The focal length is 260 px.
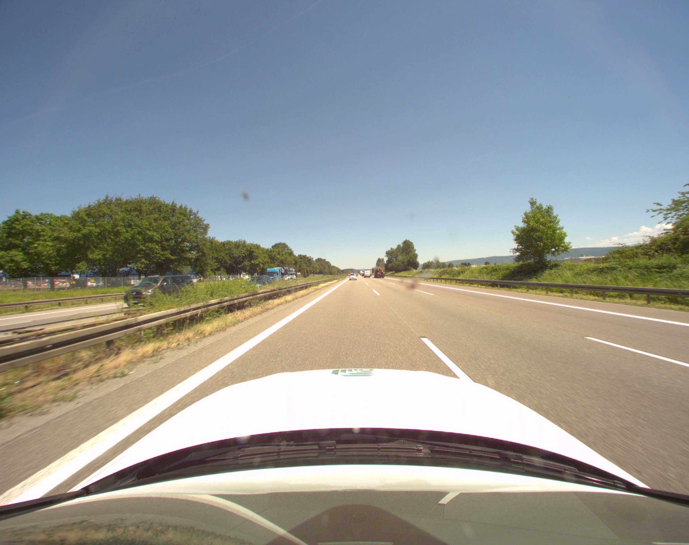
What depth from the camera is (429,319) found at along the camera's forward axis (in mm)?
8417

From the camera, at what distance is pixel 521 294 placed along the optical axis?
56.4ft

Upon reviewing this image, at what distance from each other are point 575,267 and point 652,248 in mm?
5030

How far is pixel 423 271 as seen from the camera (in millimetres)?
63036

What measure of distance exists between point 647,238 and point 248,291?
28817 millimetres

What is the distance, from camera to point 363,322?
7889 mm

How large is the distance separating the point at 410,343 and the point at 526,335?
292 centimetres

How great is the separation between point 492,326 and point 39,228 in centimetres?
7136

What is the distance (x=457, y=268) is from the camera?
45800mm

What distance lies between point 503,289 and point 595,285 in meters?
7.64

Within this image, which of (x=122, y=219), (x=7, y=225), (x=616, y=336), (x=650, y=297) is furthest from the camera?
(x=7, y=225)

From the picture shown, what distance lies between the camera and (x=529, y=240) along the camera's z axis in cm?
2348

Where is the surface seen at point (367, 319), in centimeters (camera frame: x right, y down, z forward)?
(59, 157, 845)

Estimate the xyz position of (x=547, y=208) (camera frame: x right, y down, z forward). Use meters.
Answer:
(18.71, -5.78, 24.28)

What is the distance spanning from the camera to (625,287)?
39.6 feet

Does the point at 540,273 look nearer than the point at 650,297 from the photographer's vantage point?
No

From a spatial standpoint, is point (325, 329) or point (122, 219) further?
point (122, 219)

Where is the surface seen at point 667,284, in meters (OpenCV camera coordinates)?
(15.80, 0.66, 12.81)

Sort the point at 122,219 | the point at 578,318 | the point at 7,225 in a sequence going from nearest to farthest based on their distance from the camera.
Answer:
1. the point at 578,318
2. the point at 122,219
3. the point at 7,225

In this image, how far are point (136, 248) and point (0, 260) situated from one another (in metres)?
23.9

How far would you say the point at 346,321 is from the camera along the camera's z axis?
26.5 ft

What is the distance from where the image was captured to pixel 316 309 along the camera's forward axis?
36.2 feet
